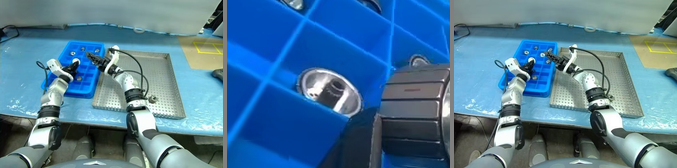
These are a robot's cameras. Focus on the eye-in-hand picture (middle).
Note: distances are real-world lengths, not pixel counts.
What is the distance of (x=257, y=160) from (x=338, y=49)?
0.222 feet

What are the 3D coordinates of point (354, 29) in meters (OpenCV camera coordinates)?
(0.011, -0.037, 0.216)

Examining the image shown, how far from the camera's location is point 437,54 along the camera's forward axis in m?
0.222

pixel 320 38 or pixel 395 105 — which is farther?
pixel 320 38

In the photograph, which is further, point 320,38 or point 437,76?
point 320,38

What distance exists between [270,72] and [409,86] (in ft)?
0.185

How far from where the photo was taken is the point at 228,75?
0.121 meters

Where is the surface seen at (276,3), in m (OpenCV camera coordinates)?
(-0.030, -0.040, 0.164)

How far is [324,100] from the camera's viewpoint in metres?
0.149

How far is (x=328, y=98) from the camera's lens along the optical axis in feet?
0.492

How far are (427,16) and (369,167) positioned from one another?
22.2 centimetres

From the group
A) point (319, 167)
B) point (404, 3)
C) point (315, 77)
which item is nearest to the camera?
point (319, 167)

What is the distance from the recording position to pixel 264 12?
0.165 m

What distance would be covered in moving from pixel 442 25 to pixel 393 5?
54mm

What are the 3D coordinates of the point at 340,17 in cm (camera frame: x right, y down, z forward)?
(0.2, -4.4, 21.4)

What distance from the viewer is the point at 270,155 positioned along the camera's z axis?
0.141 m

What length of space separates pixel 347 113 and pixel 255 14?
0.068 m

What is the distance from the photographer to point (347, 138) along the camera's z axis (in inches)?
3.14

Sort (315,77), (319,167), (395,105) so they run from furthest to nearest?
(315,77) > (395,105) > (319,167)

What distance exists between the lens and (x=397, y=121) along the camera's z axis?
9.2 cm

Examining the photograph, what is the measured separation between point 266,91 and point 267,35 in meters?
0.056

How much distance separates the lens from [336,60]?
0.568ft

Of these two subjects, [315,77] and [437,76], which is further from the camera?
[315,77]
